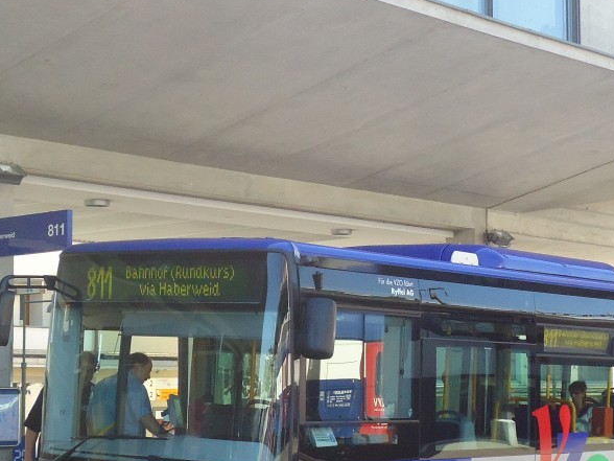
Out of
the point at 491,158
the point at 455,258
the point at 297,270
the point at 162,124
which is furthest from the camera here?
the point at 491,158

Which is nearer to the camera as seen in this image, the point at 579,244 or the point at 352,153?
the point at 352,153

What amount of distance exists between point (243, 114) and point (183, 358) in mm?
4662

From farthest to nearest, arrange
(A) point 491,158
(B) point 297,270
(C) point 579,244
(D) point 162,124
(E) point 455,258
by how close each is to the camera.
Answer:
(C) point 579,244
(A) point 491,158
(D) point 162,124
(E) point 455,258
(B) point 297,270

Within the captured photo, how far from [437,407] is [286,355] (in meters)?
1.72

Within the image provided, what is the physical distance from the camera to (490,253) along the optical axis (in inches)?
435

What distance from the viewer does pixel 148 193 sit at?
1426 centimetres

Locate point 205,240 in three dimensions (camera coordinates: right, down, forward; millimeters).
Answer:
(-723, 78, 9346)

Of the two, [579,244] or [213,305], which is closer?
[213,305]

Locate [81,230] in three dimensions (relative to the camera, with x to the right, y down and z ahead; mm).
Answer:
(-3208, 12, 18904)

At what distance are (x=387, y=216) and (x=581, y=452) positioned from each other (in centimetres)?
600

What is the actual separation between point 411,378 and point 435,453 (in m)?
0.62

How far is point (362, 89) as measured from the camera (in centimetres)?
1316

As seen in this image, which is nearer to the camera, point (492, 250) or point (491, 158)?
point (492, 250)

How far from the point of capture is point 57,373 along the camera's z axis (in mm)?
9631

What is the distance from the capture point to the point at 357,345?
9.44 meters

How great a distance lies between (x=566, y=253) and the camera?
20.7 metres

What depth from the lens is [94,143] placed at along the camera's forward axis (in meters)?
13.4

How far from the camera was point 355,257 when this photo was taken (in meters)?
9.51

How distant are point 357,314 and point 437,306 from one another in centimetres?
95

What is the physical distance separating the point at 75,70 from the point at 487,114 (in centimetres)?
486

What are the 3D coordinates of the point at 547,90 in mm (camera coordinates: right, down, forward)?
(2603, -1516, 14003)

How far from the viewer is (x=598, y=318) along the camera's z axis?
39.1ft
